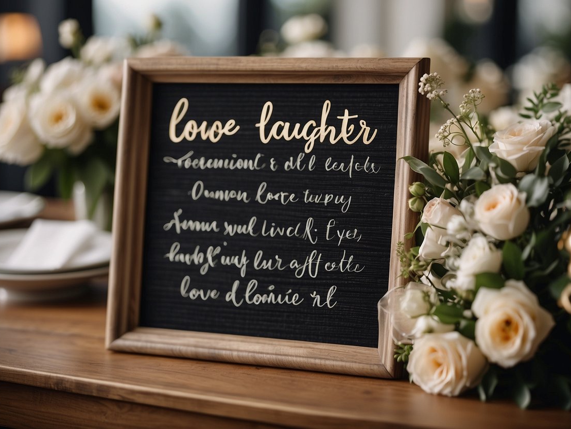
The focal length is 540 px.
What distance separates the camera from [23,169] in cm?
358

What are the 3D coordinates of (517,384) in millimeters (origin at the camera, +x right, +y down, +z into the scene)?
(267, 196, 619)

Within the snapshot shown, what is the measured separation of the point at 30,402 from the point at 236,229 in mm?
366

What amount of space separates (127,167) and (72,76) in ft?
1.72

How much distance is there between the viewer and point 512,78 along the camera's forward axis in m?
6.58

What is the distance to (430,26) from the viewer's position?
6.37 m

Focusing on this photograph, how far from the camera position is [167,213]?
82 centimetres

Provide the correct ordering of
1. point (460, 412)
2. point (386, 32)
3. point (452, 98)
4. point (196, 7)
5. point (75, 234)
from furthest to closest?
point (386, 32) → point (196, 7) → point (452, 98) → point (75, 234) → point (460, 412)

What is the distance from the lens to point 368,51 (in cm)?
170

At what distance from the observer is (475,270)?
605mm

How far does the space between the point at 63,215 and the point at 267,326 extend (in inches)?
49.0

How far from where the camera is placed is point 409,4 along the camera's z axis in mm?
6389

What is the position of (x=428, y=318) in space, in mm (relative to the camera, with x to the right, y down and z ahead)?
(170, 123, 639)

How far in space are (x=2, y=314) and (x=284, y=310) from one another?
53cm

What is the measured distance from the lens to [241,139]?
0.80 m

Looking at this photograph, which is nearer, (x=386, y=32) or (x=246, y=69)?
(x=246, y=69)

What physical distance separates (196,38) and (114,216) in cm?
406

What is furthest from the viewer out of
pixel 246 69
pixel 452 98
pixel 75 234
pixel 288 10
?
pixel 288 10

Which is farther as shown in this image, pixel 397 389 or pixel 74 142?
pixel 74 142

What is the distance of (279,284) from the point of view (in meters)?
0.77

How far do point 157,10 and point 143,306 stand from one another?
156 inches

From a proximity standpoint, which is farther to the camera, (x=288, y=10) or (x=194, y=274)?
(x=288, y=10)

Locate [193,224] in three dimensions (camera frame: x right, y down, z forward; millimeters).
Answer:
(-139, 15, 815)
